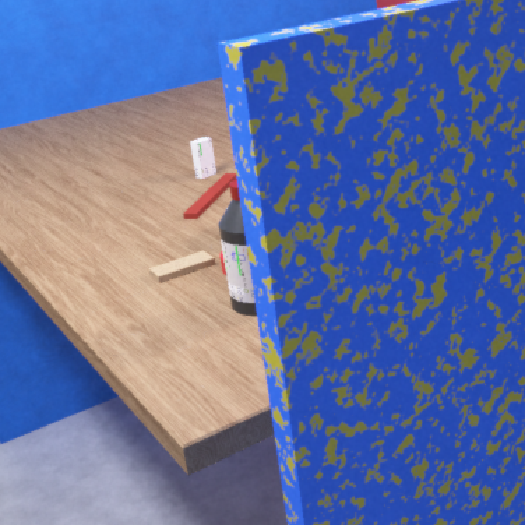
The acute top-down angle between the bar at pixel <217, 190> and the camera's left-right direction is 72 degrees.
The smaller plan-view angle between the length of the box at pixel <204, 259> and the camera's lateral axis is 29 degrees.
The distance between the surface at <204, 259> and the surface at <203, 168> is 319 millimeters.
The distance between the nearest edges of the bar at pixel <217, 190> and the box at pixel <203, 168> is 29 millimeters.
